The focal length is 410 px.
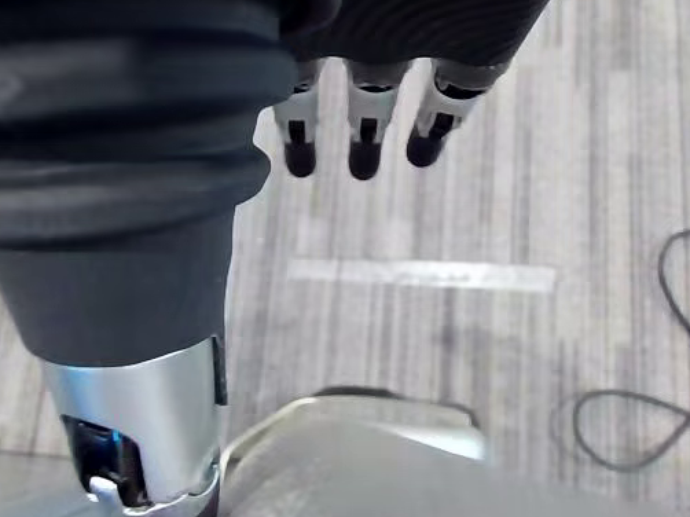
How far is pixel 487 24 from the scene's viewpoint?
0.288 feet

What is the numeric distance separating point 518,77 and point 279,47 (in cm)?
57.1

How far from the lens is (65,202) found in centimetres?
4.9

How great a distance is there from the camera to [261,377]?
0.475 meters

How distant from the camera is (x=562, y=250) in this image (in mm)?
489

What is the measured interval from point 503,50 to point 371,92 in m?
0.043

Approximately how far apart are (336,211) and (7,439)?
0.487m

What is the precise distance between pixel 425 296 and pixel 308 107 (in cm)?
37.8

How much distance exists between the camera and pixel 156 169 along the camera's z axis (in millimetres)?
52

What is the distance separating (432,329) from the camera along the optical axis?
0.478m

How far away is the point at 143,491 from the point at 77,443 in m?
0.016

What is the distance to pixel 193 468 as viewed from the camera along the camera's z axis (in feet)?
0.263

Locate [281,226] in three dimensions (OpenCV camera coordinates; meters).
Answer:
(-0.081, -0.041, 0.519)

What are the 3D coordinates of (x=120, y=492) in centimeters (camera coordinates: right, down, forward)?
(-4.2, 4.3, 7.3)

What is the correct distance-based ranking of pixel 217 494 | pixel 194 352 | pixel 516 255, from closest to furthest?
pixel 194 352 < pixel 217 494 < pixel 516 255

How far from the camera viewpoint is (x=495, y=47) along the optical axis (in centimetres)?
9.5

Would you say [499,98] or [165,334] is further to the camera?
[499,98]

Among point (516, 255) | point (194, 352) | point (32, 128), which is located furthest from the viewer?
point (516, 255)

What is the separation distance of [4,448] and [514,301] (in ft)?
2.056

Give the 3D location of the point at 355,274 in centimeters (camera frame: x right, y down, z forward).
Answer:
(1.1, 1.8, 49.6)

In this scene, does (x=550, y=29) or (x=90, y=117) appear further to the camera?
(x=550, y=29)

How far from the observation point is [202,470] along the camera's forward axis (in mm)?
83
